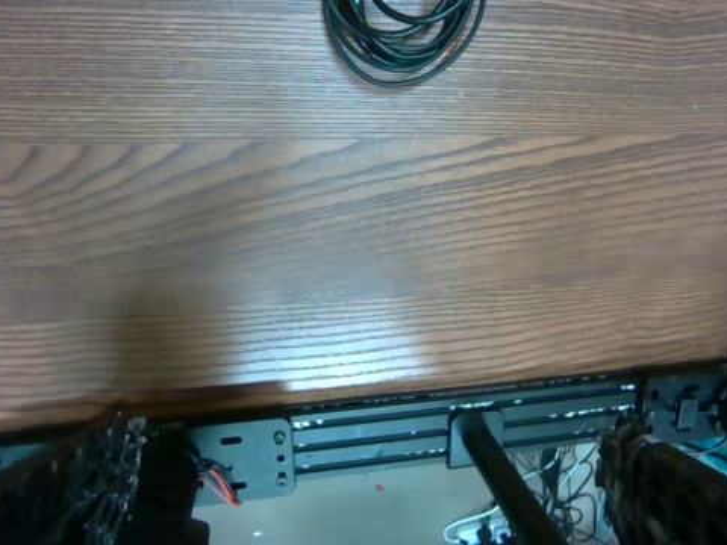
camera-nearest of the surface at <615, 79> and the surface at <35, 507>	the surface at <35, 507>
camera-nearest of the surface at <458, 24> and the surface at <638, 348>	the surface at <458, 24>
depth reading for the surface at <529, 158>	0.38 meters
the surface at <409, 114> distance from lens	0.35 meters
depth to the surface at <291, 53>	0.33 meters
